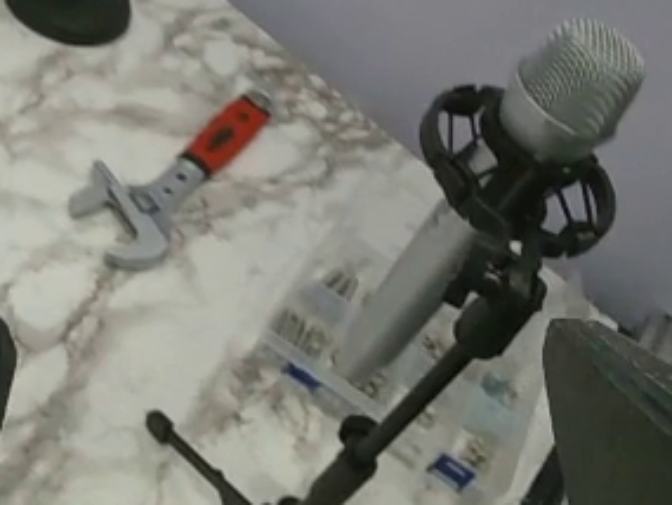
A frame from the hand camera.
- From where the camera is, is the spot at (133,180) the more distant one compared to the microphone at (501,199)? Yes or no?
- Yes.
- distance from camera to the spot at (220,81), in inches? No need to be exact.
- ~32 in.
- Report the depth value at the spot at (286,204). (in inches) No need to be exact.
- ~30 in.
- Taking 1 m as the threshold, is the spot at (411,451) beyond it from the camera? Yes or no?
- No.
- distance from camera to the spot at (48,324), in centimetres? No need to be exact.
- ~59 cm.
